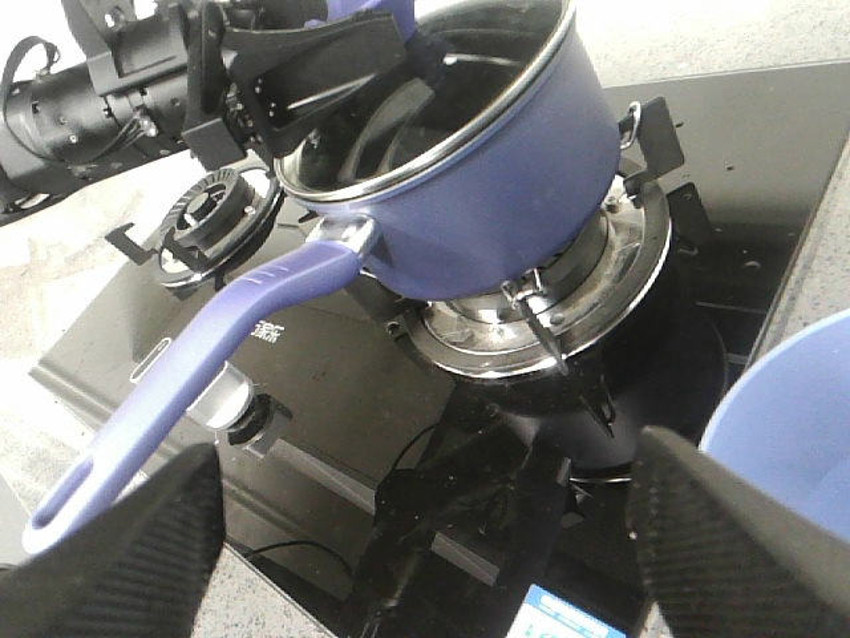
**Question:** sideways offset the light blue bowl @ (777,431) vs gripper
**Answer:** Right by 11.7 centimetres

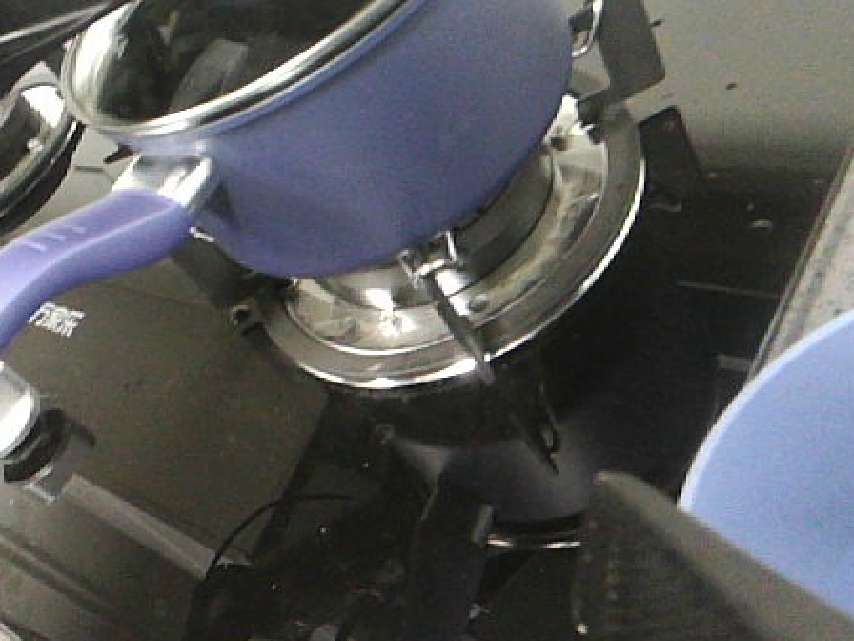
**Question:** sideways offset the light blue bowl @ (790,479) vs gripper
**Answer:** Right by 11.6 centimetres

